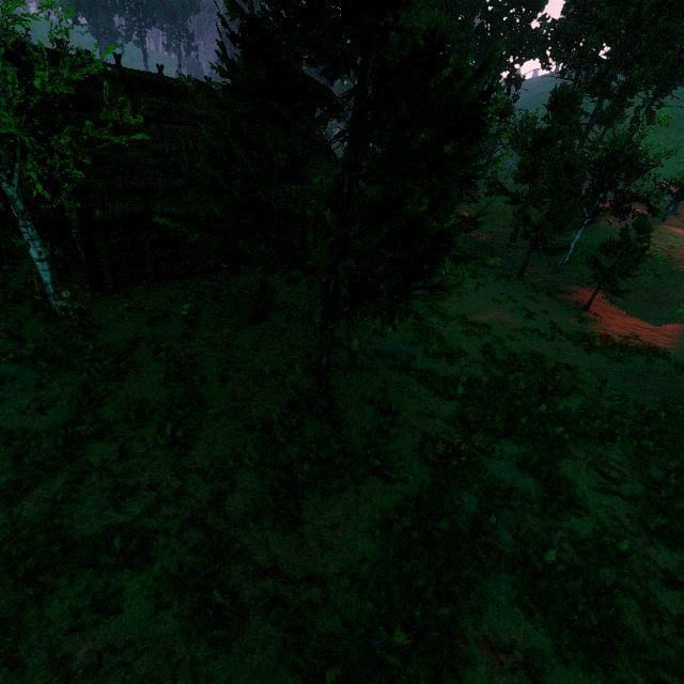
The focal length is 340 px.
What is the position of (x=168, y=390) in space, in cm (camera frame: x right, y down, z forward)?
(-521, 146, 1025)

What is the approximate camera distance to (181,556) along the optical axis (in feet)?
21.4

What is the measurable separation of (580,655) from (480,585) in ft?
5.97

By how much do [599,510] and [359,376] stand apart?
23.4 feet

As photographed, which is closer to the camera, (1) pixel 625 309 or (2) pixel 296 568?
(2) pixel 296 568

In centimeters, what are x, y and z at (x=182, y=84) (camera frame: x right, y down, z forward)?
(-742, -1193, 1588)

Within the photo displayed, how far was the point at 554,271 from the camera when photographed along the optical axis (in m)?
30.1

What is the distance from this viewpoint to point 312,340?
12.9 metres

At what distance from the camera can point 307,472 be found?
316 inches

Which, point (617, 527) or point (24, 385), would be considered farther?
point (24, 385)

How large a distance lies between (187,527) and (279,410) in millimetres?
3614

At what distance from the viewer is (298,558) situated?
6.71 m

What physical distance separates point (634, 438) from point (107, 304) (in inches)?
766

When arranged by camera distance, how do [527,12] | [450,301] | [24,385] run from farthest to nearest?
[527,12] > [450,301] > [24,385]

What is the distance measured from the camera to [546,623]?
6.29 metres

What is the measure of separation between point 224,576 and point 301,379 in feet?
18.4

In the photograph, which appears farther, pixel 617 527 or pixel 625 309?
pixel 625 309

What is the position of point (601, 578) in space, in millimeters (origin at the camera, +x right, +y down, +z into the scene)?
(5402, 4935, 7129)

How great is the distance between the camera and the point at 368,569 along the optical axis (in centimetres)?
661

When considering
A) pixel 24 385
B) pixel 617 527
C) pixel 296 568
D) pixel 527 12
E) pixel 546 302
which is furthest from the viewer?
pixel 527 12

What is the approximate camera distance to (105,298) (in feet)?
45.6

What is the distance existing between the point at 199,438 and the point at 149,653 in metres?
4.31

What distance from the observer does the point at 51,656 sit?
520 centimetres
